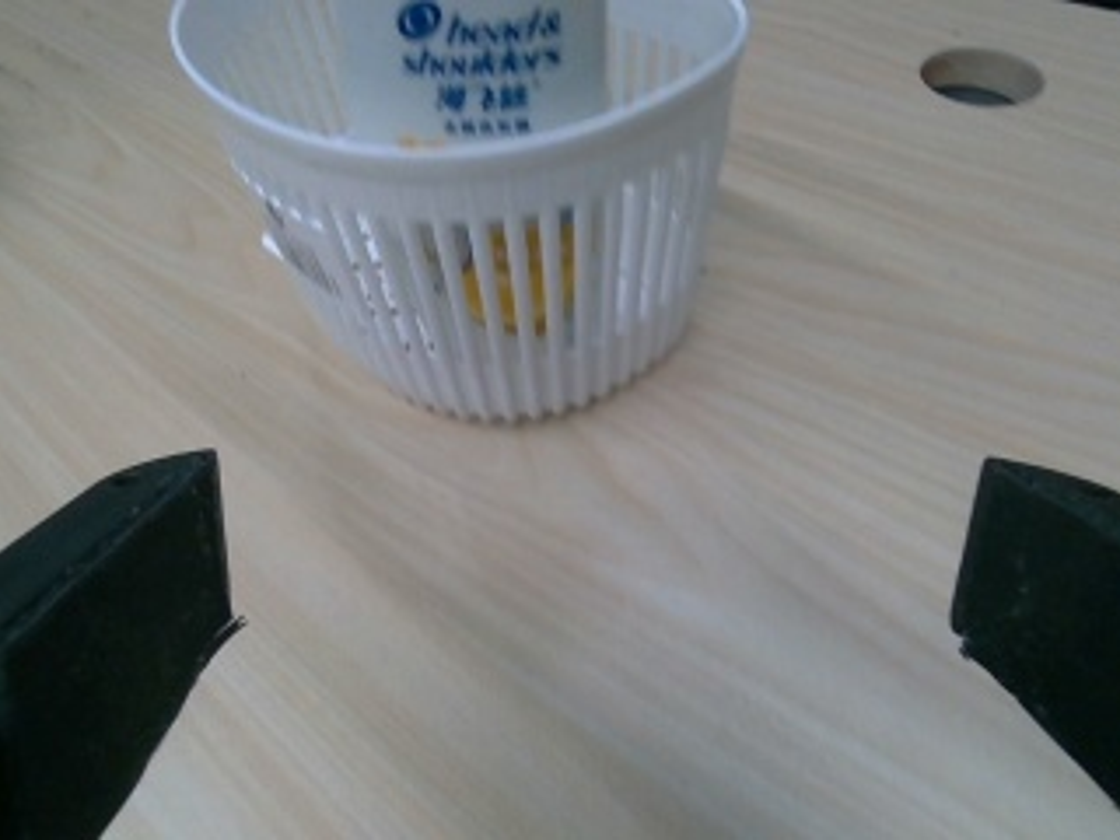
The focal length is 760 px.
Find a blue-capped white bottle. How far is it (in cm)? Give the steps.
Location: (470, 71)
Endpoints: (344, 73), (603, 73)
Size in the image = 603 - 344 = 259 px
Actual size ≈ 5.7 cm
Depth = focal length × actual size / size in the image = 760 × 5.7 / 259 = 16.7 cm
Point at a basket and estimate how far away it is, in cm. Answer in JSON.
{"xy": [491, 257], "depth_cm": 17.9}
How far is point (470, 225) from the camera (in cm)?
16.9
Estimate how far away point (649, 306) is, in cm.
21.2
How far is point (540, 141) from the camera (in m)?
0.154
